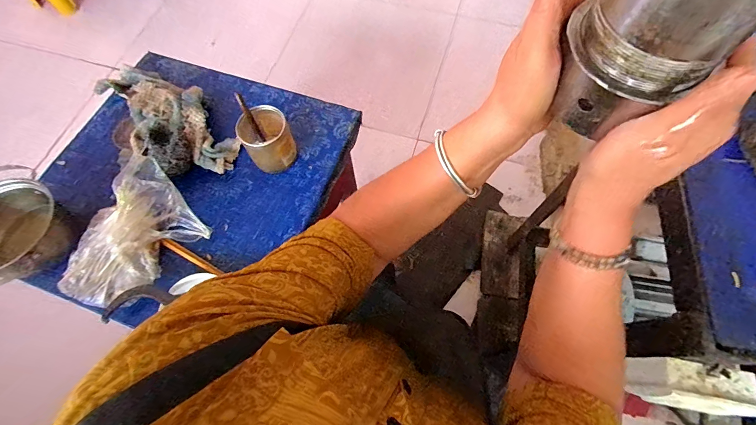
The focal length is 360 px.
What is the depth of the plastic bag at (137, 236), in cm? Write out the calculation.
Opposite edges: (59, 290), (179, 191)
Real size: about 24.8 cm
Size in the image = sqrt((179 - 59)^2 + (290 - 191)^2) = 156 px
Distance = focal length * real size / size in the image = 360 * 24.8 / 156 = 57.2 cm
